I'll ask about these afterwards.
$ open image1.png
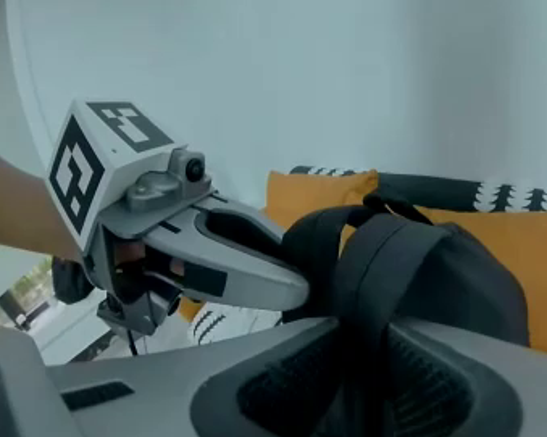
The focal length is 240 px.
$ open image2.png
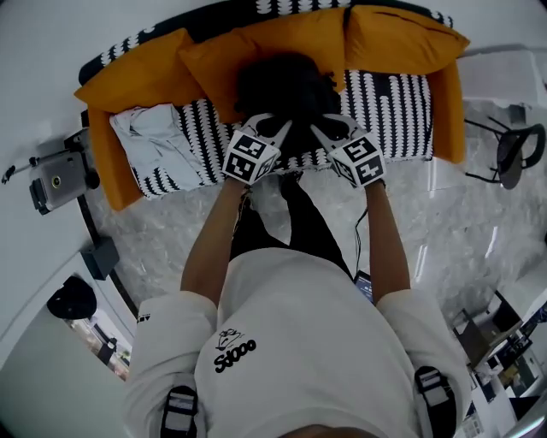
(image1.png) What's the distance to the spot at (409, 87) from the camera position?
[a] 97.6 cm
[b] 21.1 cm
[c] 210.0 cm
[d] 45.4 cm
[d]
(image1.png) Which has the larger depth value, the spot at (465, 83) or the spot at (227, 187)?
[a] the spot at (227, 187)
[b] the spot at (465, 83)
[a]
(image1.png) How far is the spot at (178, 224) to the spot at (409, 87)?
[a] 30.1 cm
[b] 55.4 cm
[b]
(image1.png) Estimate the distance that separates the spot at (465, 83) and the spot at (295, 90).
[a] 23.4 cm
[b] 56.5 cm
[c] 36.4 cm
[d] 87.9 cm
[b]
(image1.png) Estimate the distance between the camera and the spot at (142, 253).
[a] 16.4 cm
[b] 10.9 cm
[a]
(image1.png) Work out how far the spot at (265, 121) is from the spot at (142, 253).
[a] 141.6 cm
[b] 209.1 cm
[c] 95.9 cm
[c]
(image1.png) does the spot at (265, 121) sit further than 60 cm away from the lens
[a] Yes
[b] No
[a]
